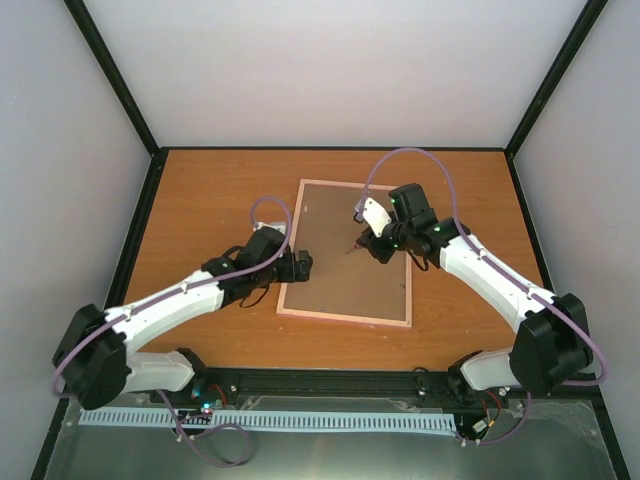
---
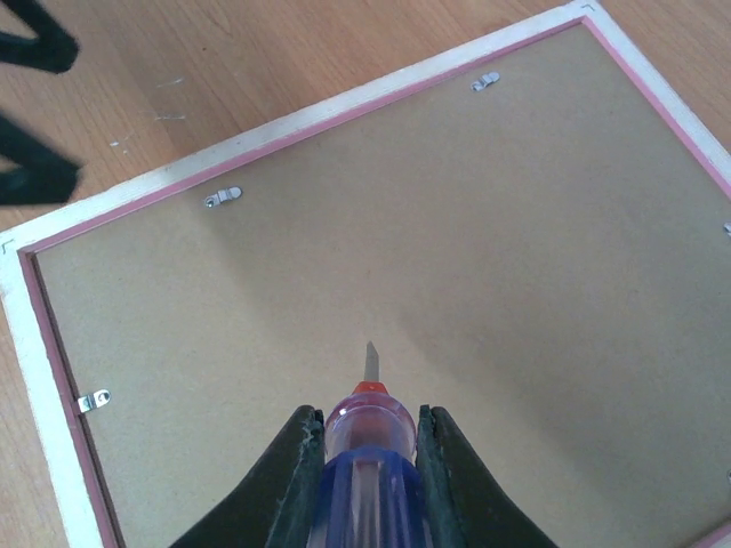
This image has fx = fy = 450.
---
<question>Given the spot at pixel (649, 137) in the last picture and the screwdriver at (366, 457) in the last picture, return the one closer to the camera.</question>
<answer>the screwdriver at (366, 457) in the last picture</answer>
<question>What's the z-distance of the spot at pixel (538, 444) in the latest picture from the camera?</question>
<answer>242 millimetres</answer>
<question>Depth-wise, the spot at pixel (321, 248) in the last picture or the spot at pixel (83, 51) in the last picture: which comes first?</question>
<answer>the spot at pixel (321, 248) in the last picture</answer>
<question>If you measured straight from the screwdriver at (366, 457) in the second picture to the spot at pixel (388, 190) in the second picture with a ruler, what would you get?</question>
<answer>223 millimetres</answer>
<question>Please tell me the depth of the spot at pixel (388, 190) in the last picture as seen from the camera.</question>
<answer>288 millimetres</answer>
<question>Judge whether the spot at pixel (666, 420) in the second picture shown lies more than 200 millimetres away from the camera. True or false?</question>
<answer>true</answer>
